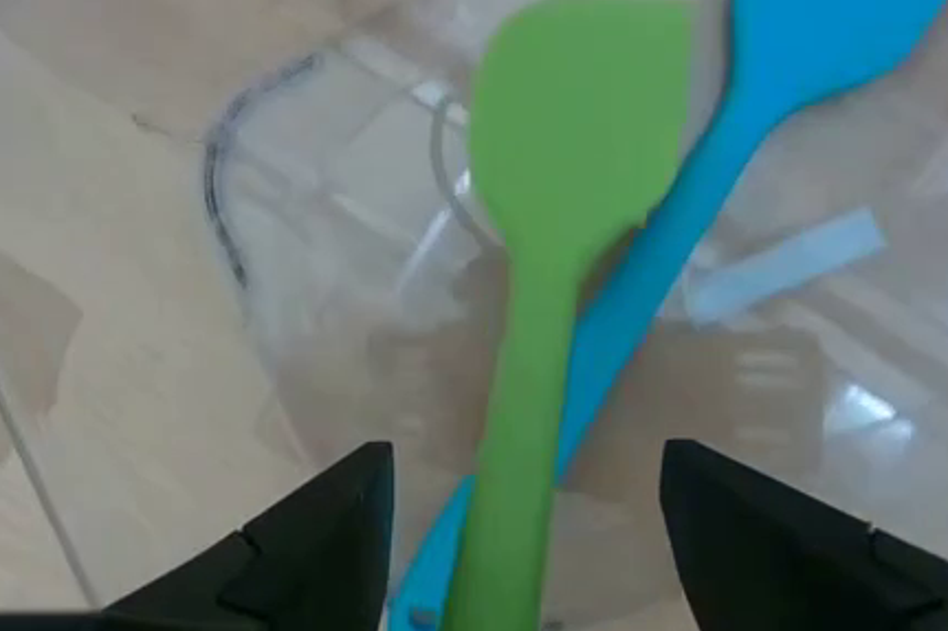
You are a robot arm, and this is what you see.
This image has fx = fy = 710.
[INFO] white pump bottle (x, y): not in frame
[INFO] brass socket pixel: not in this picture
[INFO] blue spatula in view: yes
